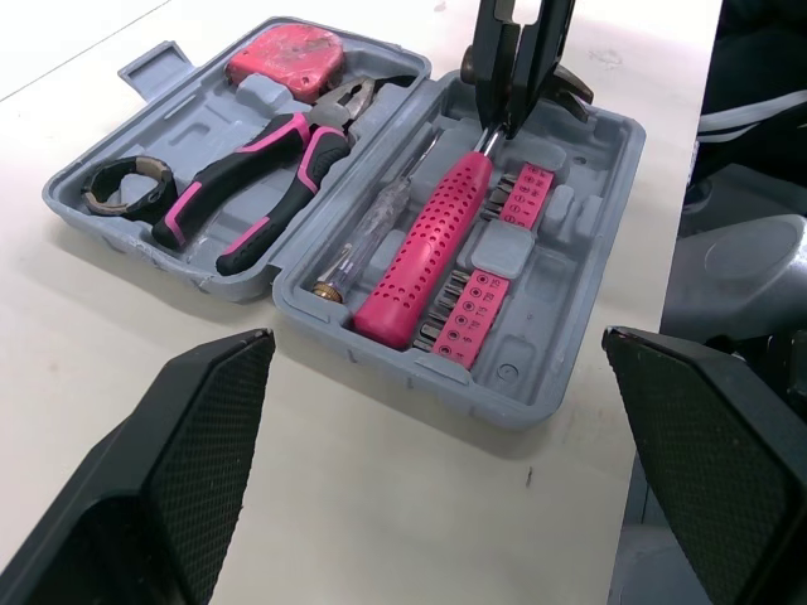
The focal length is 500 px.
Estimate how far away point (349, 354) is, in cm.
19.4
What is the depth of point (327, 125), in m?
0.266
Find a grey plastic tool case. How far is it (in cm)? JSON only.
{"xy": [555, 367], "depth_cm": 18.2}
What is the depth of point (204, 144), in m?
0.265
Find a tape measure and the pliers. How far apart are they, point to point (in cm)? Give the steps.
Tape measure: pixel (291, 49), depth: about 30.2 cm
Pliers: pixel (236, 172), depth: about 24.6 cm
Gap in the image plane: about 9.1 cm
Depth gap = 30.2 - 24.6 = 5.6 cm
Total distance = sqrt(gap in the image plane^2 + depth gap^2) = sqrt(9.1^2 + 5.6^2) = 10.7 cm
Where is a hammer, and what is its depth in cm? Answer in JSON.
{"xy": [434, 246], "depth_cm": 21.5}
